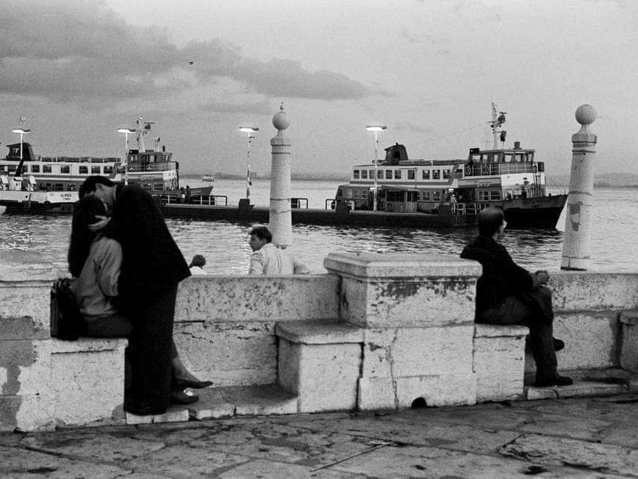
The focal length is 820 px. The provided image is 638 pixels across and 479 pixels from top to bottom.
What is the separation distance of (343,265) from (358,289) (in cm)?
24

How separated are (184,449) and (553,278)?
3.23m

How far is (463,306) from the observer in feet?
18.1

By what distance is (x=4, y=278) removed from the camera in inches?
176

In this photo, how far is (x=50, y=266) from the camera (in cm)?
456

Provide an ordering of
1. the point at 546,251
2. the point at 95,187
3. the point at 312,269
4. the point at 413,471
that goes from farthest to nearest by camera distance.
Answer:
the point at 546,251 → the point at 312,269 → the point at 95,187 → the point at 413,471

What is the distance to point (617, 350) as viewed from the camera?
21.0ft

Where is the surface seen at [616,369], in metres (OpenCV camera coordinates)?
(2.31, 1.01, 6.36)

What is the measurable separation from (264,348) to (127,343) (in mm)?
1050

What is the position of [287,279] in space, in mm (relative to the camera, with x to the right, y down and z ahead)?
(-209, 271, 5527)

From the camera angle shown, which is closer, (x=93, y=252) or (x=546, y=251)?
(x=93, y=252)

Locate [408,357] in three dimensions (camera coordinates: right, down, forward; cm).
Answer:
(59, 77, 536)

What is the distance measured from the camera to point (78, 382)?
15.4 ft

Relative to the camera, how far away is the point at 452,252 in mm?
45528

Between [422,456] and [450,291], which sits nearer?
[422,456]

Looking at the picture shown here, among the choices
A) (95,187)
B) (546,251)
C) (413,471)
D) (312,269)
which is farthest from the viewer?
(546,251)

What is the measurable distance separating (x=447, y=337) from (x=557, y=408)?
872 millimetres

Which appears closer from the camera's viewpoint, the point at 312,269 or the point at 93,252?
the point at 93,252

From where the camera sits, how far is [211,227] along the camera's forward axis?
6216 cm

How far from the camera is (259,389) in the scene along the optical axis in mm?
5399

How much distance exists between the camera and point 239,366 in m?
5.44

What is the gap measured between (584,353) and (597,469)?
2.30 m

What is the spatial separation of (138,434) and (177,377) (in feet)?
1.60
